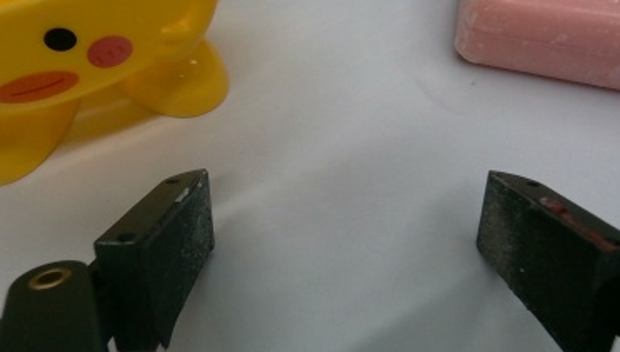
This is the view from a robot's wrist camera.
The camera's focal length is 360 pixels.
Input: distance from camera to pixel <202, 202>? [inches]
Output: 3.4 in
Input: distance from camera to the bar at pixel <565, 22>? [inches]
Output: 4.3 in
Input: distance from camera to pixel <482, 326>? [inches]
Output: 3.6 in
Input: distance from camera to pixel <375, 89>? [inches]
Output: 5.1 in
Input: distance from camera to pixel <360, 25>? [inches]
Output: 5.7 in
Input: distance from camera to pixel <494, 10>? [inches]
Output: 4.4 in
